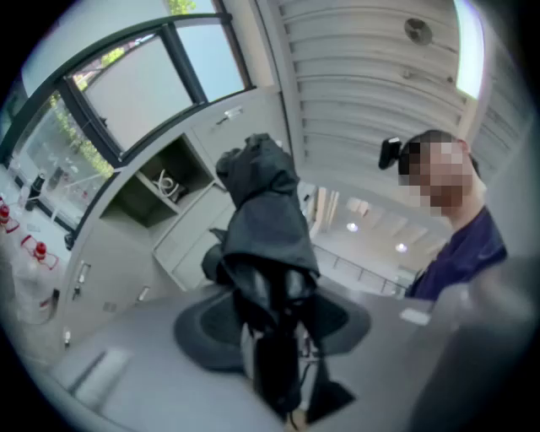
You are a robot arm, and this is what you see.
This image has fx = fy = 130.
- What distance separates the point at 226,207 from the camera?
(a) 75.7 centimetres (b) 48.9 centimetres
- b
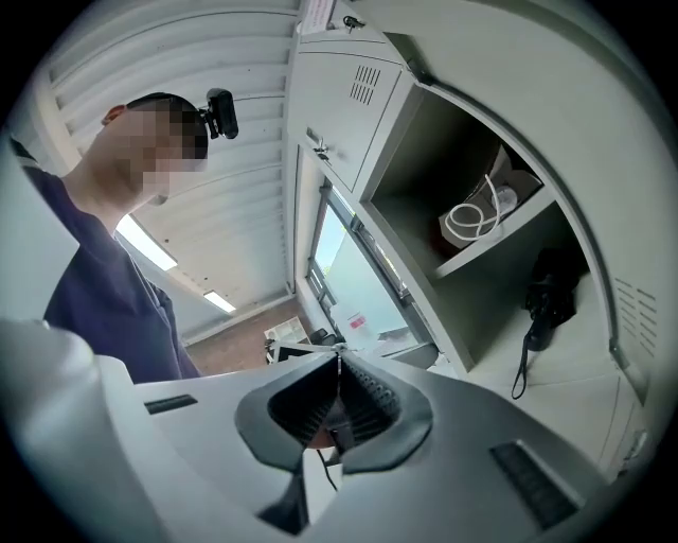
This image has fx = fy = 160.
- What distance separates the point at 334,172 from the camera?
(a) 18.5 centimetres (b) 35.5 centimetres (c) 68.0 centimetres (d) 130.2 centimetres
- b
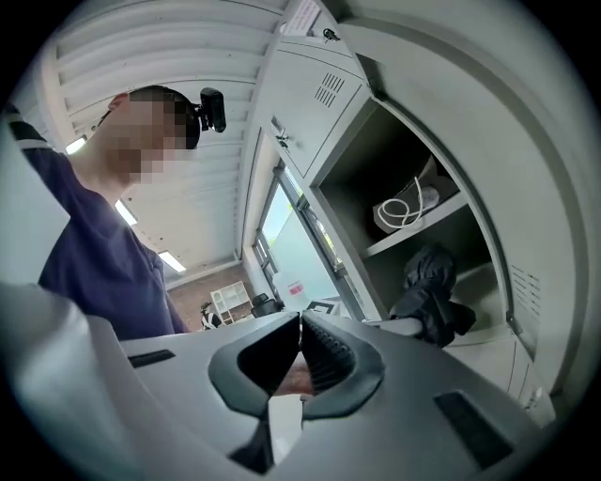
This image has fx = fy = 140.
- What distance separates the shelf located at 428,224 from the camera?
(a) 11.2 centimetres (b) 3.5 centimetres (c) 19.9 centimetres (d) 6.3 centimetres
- c
